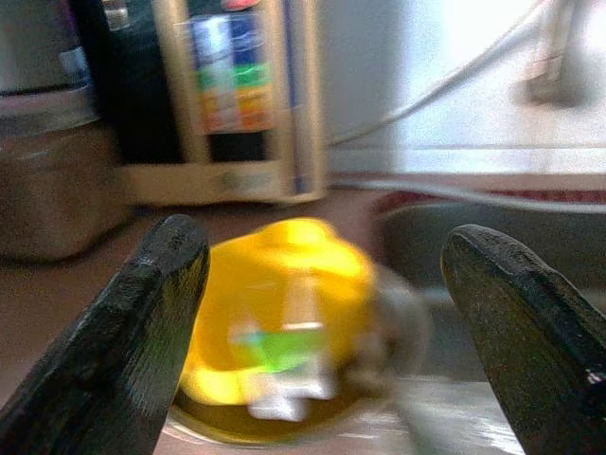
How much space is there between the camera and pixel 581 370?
58mm

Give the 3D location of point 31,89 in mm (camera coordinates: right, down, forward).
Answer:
(-234, -117, 326)

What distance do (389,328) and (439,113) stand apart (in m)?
0.376

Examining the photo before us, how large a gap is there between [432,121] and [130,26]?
372 millimetres

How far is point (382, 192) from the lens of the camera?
1.585ft

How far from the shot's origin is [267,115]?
37.3 centimetres

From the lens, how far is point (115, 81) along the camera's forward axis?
0.374 m

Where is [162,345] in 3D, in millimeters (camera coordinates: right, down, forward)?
(-27, 22, 72)

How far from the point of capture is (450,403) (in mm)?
160

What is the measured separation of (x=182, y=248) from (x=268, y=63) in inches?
12.27

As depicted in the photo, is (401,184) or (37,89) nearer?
(37,89)

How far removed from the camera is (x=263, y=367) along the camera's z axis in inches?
6.02

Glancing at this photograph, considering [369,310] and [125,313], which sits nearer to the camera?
[125,313]

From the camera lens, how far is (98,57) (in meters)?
0.368

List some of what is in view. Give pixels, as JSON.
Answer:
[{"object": "yellow cup", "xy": [284, 284]}]

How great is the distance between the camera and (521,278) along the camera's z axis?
7.3 centimetres

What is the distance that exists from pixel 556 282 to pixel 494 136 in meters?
0.507

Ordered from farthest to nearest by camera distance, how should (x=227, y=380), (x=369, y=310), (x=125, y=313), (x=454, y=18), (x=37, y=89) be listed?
(x=454, y=18), (x=37, y=89), (x=369, y=310), (x=227, y=380), (x=125, y=313)
